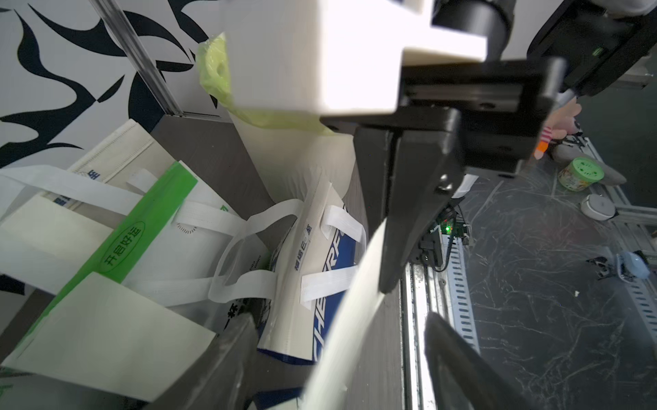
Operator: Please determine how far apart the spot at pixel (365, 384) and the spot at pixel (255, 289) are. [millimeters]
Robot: About 287 mm.
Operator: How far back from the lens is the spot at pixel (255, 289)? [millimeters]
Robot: About 232 mm.
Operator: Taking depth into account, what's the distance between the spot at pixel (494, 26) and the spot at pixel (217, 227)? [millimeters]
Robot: About 302 mm.
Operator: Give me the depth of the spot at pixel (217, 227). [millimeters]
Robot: About 282 mm.
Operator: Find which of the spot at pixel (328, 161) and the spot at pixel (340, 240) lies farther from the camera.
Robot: The spot at pixel (328, 161).
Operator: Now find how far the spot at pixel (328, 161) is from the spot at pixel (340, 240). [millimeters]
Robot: About 131 mm.
